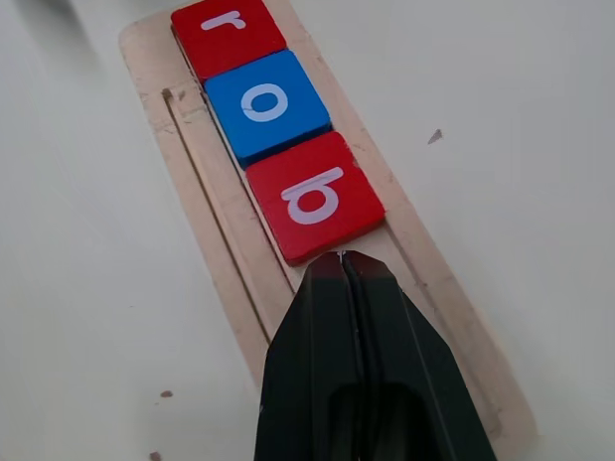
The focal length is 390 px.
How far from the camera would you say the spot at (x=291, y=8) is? approximately 0.128 m
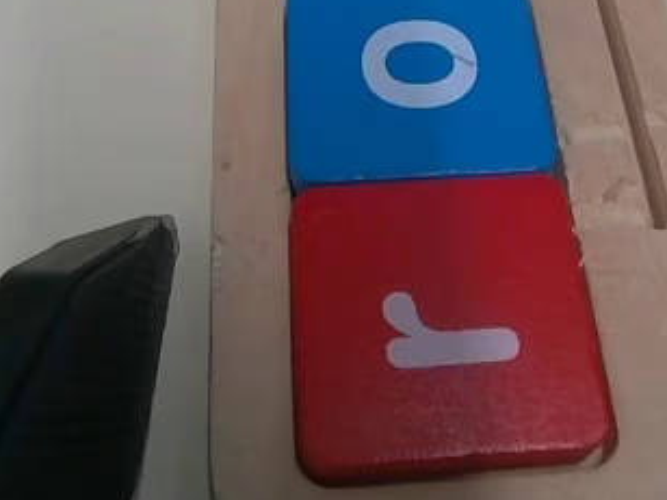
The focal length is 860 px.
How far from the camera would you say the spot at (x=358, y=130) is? approximately 0.094 m
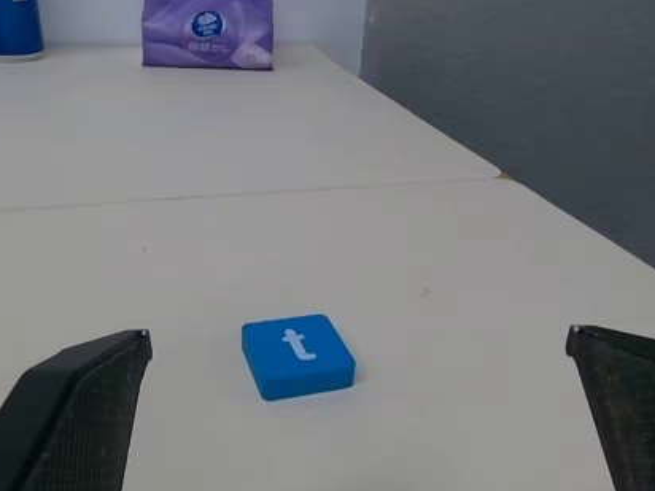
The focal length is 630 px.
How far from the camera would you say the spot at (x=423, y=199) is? approximately 0.352 m
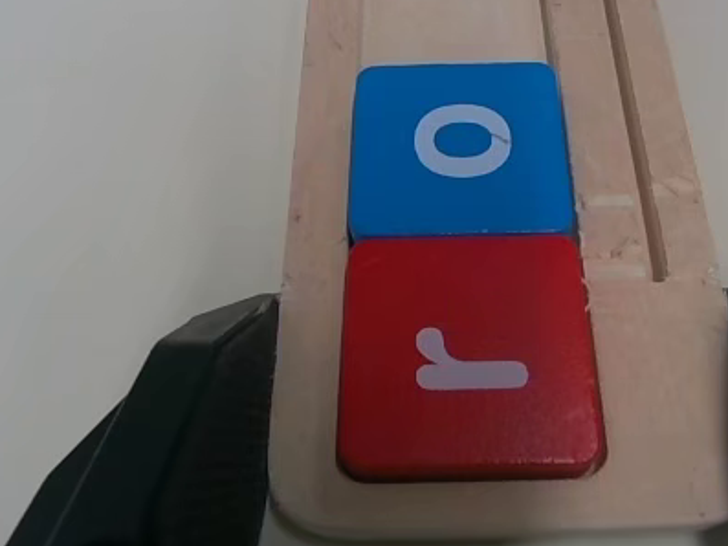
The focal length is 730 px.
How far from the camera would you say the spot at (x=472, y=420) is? approximately 0.082 m
